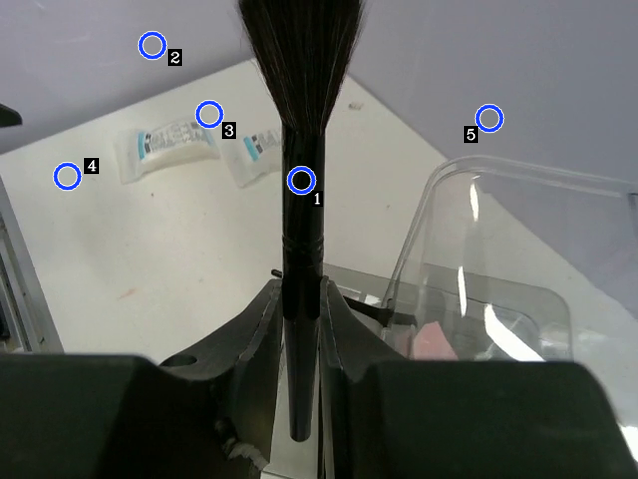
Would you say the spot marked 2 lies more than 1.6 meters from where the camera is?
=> no
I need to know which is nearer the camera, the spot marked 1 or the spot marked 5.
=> spot marked 1
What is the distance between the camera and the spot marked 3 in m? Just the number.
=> 0.789
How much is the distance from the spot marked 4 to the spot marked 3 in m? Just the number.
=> 0.287
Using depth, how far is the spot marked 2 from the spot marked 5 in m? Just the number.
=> 0.653
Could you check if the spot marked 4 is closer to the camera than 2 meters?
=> yes
